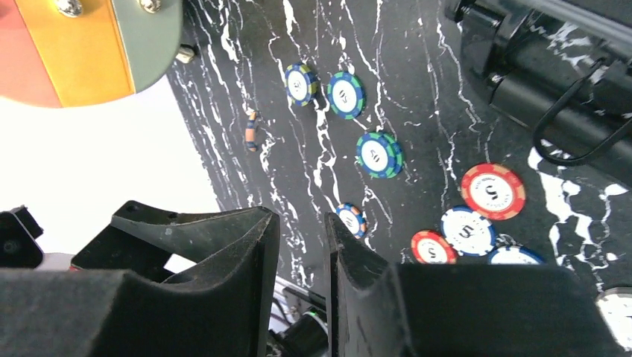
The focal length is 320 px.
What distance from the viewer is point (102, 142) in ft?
1.828

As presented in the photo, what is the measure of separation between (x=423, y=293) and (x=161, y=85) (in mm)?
682

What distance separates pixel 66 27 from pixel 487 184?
41.9 cm

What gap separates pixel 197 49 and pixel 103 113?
239 mm

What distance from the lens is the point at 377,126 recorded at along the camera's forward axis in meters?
0.263

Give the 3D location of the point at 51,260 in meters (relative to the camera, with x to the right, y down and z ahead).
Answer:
(-0.182, 0.054, 0.220)

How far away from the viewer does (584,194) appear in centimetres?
17.4

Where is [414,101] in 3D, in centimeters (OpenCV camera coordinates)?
(6.9, -5.7, 22.9)

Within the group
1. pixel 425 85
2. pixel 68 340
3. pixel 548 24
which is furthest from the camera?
pixel 425 85

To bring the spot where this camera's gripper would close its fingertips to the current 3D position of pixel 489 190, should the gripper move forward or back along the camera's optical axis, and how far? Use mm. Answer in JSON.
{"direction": "forward", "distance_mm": 61}

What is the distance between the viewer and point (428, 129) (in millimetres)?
230

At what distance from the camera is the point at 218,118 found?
48.4cm

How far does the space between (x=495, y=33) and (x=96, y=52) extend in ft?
1.313

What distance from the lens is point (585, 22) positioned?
0.358 ft

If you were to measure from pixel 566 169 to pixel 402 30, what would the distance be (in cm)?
13.0

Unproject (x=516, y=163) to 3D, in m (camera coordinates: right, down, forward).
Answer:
(0.121, -0.011, 0.194)

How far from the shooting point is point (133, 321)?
0.120 ft

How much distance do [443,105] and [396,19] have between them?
0.066m

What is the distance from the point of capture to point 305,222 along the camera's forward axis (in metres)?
0.412

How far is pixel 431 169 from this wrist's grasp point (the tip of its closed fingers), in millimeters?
133

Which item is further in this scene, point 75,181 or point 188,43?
point 75,181

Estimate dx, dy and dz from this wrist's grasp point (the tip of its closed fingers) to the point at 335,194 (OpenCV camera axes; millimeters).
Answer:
(28, -4, 193)

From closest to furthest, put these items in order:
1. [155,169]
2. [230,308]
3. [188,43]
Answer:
[230,308]
[188,43]
[155,169]

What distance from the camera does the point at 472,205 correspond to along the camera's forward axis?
225 millimetres

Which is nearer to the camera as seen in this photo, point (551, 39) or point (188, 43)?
point (551, 39)

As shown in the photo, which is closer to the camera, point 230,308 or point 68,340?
point 68,340

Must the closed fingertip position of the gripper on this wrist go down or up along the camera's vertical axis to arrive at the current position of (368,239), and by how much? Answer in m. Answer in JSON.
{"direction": "down", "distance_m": 0.041}
